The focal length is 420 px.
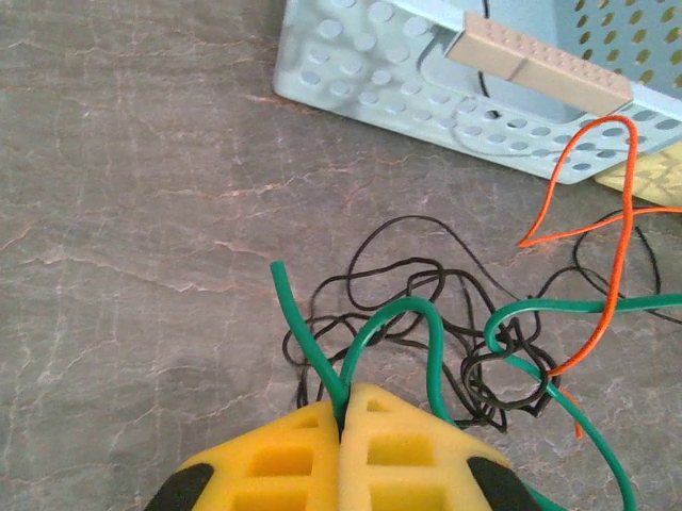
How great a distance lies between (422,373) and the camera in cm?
19.5

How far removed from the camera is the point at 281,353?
177 millimetres

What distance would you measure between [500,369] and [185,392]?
0.486 ft

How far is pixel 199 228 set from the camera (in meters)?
0.181

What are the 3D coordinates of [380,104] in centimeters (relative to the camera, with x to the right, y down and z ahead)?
(2.2, -7.4, 20.4)

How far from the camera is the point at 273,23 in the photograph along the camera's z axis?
0.226m

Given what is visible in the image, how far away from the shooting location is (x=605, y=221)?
0.846 feet

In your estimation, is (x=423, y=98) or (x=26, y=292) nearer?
(x=26, y=292)

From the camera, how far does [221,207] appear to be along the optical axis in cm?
18.7

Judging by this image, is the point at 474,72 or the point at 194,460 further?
the point at 474,72

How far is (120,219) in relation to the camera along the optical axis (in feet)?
0.563

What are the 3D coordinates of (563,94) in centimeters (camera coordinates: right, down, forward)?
(9.1, -6.5, 16.7)

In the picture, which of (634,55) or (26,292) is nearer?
(26,292)

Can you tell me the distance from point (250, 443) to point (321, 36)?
15.3cm

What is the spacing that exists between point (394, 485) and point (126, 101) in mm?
194

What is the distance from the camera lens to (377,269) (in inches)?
7.98

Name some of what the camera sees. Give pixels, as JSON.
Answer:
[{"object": "green cable", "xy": [433, 325]}, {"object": "orange cable", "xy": [617, 215]}]

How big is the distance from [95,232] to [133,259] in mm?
18
